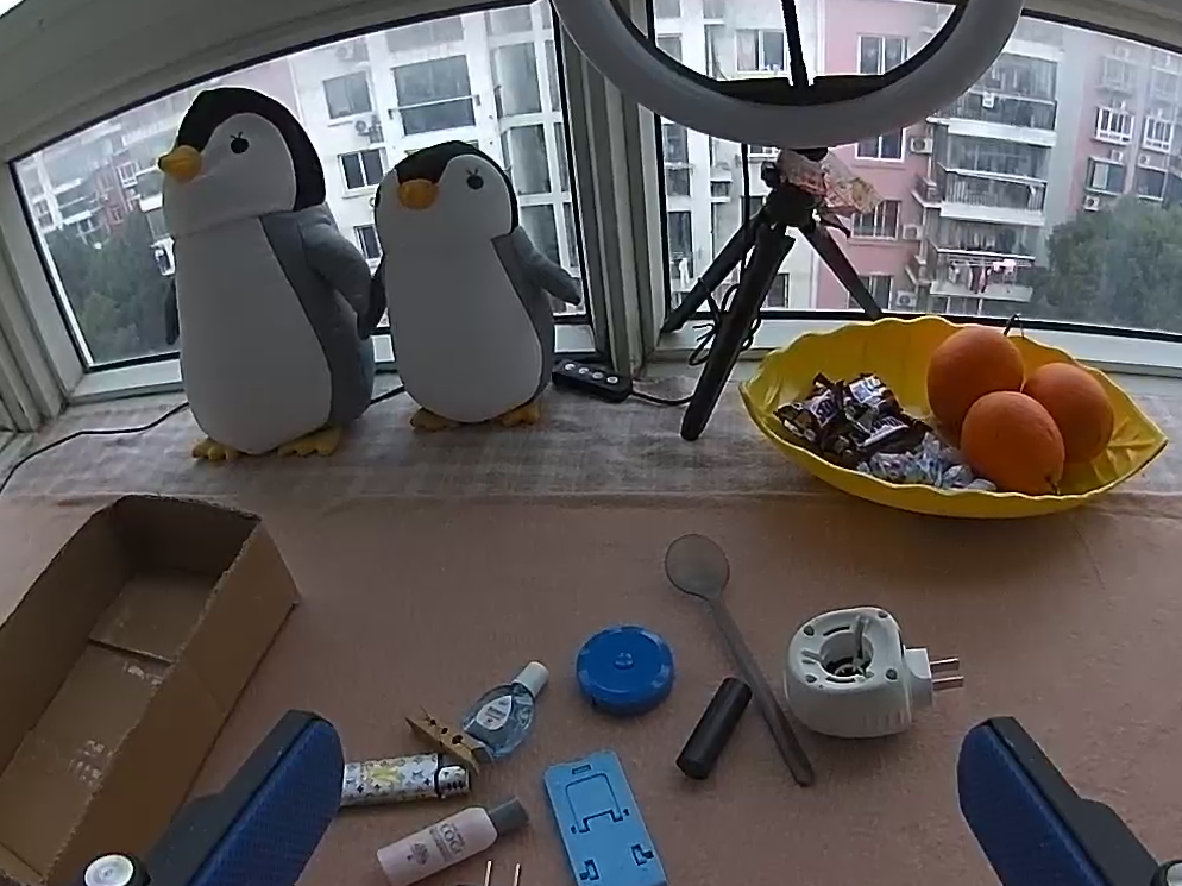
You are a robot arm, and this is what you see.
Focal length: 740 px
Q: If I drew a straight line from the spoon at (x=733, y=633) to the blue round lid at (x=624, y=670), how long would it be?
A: That's roughly 64 mm.
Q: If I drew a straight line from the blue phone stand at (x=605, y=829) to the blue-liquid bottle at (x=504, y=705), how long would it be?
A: That's roughly 82 mm.
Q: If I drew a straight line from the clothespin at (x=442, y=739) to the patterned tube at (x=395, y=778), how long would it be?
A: That's roughly 32 mm.
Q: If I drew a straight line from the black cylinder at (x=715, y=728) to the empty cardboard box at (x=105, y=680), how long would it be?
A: That's roughly 391 mm.
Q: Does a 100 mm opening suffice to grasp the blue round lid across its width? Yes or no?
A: yes
